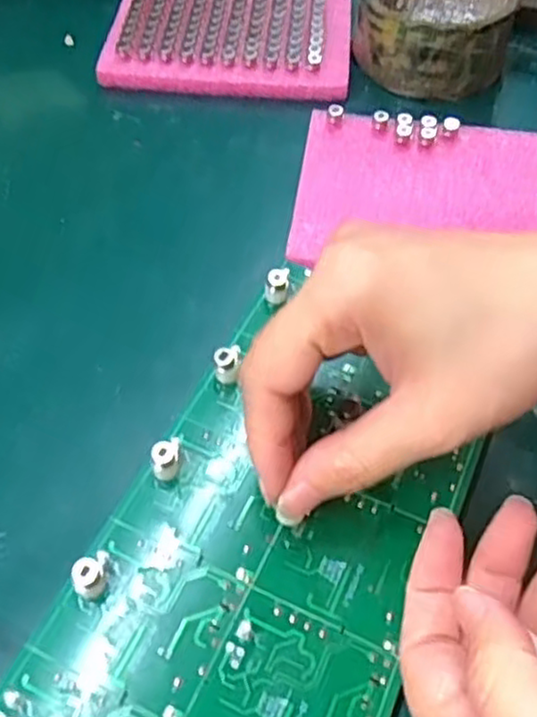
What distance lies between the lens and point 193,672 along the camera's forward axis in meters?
0.215

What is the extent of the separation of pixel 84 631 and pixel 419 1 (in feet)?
1.337

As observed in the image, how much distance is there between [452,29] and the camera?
0.369m

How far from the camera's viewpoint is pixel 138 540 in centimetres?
23.9

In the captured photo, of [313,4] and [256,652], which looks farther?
[313,4]

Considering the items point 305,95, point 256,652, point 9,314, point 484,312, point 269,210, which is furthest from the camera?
point 305,95

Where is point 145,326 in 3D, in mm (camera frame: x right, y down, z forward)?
(-53, -14, 306)

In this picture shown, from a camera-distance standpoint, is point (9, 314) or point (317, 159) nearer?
point (9, 314)

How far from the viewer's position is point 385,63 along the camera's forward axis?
1.303 feet

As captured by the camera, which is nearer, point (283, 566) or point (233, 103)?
point (283, 566)

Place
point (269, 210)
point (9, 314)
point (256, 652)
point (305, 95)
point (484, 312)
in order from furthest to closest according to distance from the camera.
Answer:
1. point (305, 95)
2. point (269, 210)
3. point (9, 314)
4. point (256, 652)
5. point (484, 312)

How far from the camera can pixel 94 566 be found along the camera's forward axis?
0.223m

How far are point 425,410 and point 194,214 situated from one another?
18.8 centimetres

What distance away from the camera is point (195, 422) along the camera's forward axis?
0.267 m

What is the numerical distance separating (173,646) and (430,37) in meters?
0.326

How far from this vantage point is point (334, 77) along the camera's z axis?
1.297ft

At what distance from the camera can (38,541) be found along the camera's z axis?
0.248 metres

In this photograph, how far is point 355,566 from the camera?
234 millimetres

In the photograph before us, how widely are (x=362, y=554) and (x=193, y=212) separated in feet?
0.629

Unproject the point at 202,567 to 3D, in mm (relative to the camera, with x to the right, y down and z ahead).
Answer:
(-22, 69, 233)

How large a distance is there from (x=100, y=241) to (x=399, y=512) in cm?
19.1

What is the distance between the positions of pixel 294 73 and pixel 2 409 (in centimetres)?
24.7

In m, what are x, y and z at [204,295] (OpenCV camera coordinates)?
(-0.028, -0.028, 0.315)
